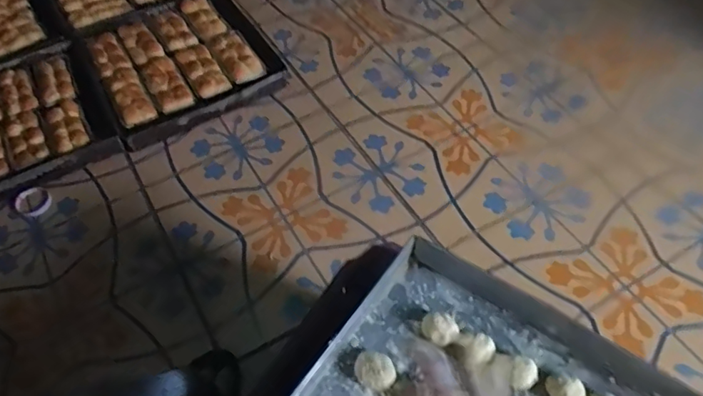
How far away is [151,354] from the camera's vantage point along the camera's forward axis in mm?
940

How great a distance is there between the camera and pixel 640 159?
1.231 metres

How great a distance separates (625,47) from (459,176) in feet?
2.647

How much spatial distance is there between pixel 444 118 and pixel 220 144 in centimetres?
56.5

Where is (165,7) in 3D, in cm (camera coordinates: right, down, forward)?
(-55.4, -55.9, 152.3)

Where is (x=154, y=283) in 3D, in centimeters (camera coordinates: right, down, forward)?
(-42.7, 18.5, 107.5)

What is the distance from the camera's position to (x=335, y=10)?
159.7 centimetres

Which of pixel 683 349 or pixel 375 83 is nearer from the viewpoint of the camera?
pixel 683 349

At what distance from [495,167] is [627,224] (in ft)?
0.963

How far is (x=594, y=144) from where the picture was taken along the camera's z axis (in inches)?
51.45

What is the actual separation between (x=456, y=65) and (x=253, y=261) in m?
0.782

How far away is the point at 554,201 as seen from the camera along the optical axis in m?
1.172

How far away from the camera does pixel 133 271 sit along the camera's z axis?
1078 millimetres

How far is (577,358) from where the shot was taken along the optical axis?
0.675 m

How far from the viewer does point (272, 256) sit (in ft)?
3.574

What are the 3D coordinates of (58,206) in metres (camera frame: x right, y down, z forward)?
(-0.697, 0.022, 1.178)

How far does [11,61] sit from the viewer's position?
1396 millimetres

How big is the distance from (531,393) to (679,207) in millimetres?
716

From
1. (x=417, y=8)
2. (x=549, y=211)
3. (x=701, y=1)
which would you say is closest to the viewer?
(x=549, y=211)

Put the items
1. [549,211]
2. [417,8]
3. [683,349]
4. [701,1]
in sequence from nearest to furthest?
[683,349], [549,211], [417,8], [701,1]

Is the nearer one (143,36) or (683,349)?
(683,349)

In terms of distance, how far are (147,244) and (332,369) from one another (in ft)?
2.093

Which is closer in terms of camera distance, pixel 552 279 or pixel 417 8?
pixel 552 279
